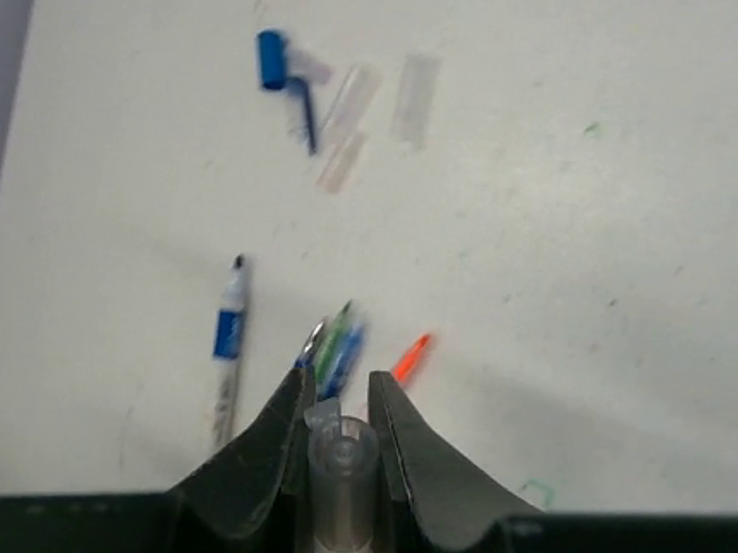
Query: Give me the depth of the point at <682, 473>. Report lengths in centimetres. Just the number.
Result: 24.1
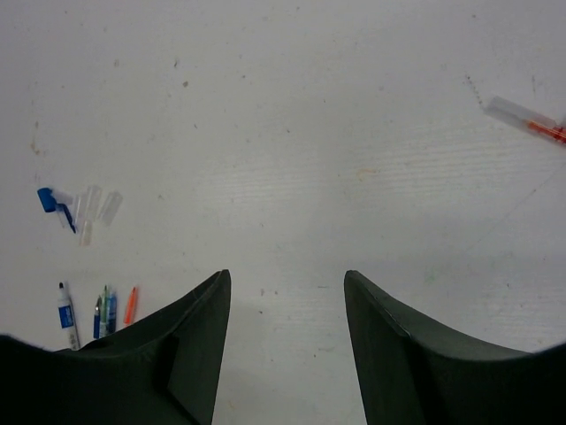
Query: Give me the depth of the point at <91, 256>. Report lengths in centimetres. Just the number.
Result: 43.8
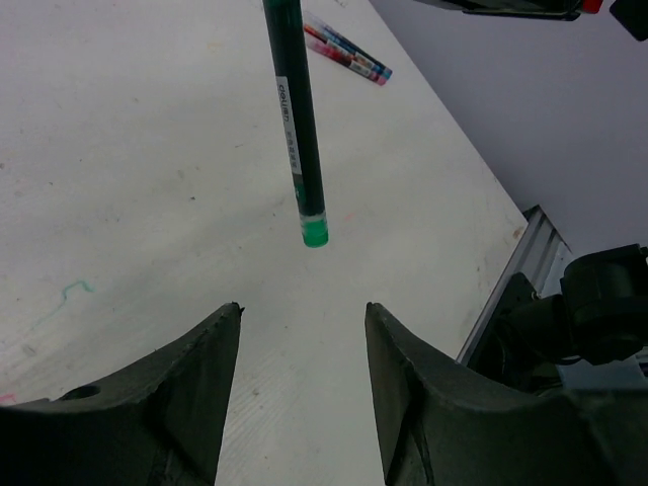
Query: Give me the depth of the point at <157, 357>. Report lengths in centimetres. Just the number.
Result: 9.4
